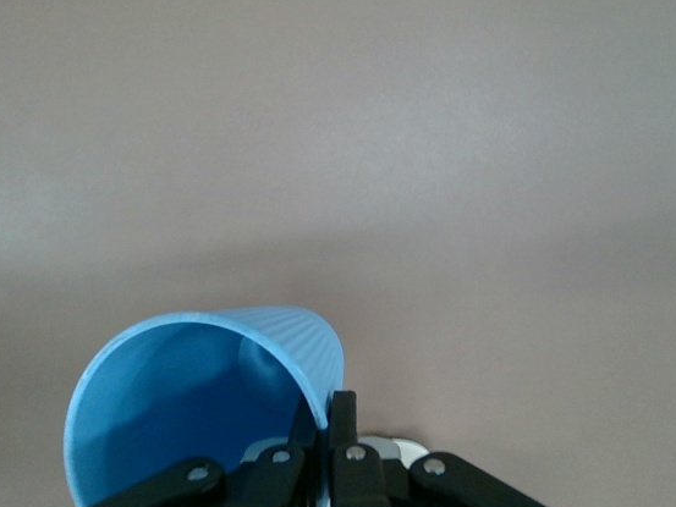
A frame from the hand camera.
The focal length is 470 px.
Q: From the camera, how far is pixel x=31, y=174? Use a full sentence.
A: The z-distance from the camera to pixel x=31, y=174 is 52.7 cm.
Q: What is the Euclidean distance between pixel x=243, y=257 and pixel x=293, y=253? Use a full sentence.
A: A string stretched from pixel x=243, y=257 to pixel x=293, y=253 would measure 5.6 cm.
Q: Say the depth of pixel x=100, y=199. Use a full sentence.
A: The distance between the camera and pixel x=100, y=199 comes out to 52.8 cm.
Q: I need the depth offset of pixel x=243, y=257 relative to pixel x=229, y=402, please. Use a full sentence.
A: Subtracting the depth of pixel x=229, y=402 from that of pixel x=243, y=257 gives 30.1 cm.
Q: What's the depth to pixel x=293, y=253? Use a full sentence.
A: The z-distance from the camera to pixel x=293, y=253 is 53.1 cm.
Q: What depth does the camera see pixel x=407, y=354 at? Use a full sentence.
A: Pixel x=407, y=354 is at a depth of 54.4 cm.
